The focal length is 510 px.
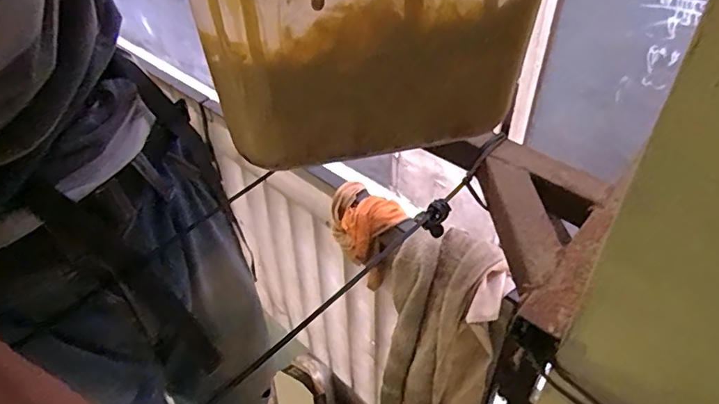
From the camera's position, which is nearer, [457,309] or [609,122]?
[457,309]

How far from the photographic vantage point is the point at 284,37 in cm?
16.1

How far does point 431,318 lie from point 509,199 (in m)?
0.462

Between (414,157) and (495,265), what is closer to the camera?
(495,265)

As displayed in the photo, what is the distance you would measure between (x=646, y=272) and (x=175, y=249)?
415 millimetres

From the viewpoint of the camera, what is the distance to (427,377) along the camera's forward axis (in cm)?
98.3

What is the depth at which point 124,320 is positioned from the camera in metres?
0.478

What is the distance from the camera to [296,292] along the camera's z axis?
1.527 metres

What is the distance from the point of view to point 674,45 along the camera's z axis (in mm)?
1765

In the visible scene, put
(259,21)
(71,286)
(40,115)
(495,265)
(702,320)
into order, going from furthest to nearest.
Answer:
(495,265) → (71,286) → (40,115) → (702,320) → (259,21)

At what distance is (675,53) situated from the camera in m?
1.782

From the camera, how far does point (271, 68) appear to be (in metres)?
0.167

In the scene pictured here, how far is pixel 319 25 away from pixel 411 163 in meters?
2.771

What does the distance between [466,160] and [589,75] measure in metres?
1.770

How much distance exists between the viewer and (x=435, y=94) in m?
0.195

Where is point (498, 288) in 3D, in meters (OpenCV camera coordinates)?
(0.231, 0.144, 0.857)

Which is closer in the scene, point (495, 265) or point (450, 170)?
point (495, 265)

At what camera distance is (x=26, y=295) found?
405mm

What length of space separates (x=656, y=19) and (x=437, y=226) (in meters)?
1.684

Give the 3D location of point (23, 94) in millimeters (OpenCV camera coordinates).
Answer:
(-215, -68, 315)

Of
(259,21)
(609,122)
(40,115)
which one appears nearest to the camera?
(259,21)

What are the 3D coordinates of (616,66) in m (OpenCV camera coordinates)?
(0.962, -0.509, 1.968)

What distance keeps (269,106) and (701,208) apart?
219 millimetres
